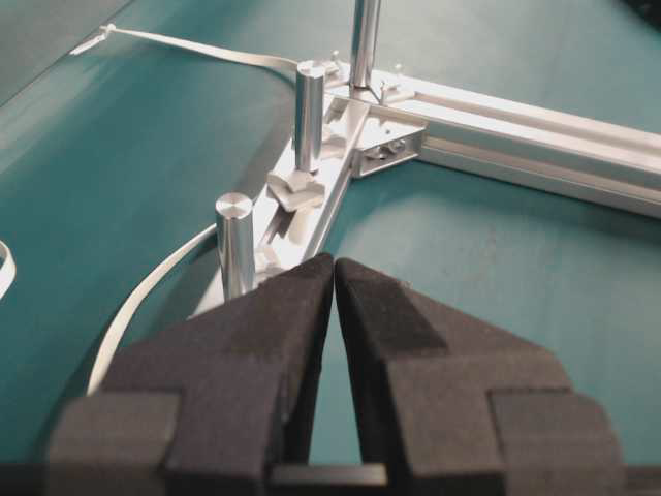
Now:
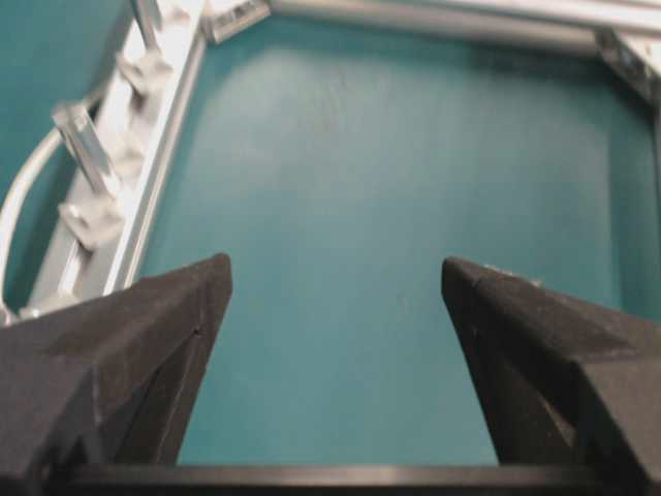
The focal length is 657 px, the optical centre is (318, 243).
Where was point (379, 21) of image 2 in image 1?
[531, 181]
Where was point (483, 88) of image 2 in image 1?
[647, 261]
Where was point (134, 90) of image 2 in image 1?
[280, 205]
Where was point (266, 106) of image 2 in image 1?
[408, 249]
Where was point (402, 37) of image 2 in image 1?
[554, 201]
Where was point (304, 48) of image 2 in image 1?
[449, 198]
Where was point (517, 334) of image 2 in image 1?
on the gripper
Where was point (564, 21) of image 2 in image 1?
out of view
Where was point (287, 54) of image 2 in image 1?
[432, 201]
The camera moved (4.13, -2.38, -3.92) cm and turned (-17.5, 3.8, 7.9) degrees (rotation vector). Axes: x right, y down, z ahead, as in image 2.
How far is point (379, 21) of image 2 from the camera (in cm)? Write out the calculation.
Same point in image 1: (531, 181)
Lens distortion: small
Without the rotation = (531, 181) rotated by (17.5, -3.8, -7.9) degrees = (474, -59)
Parallax in x = 474 - 379 = 95 px
Pixels from centre = 474 - 318 = 156 px
Depth = (focal length × move right - pixels from centre × move ahead) / parallax = (657 × 4.13 - 156 × (-3.92)) / 95 = (2713.41 - (-611.52)) / 95 = 3324.93 / 95 = 35.0 cm
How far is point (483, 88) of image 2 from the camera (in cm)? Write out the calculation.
Same point in image 1: (647, 261)
Lens distortion: small
Without the rotation = (647, 261) rotated by (17.5, -3.8, -7.9) degrees = (594, 14)
Parallax in x = 594 - 483 = 111 px
Pixels from centre = 594 - 318 = 276 px
Depth = (focal length × move right - pixels from centre × move ahead) / parallax = (657 × 4.13 - 276 × (-3.92)) / 111 = (2713.41 - (-1081.92)) / 111 = 3795.33 / 111 = 34.2 cm
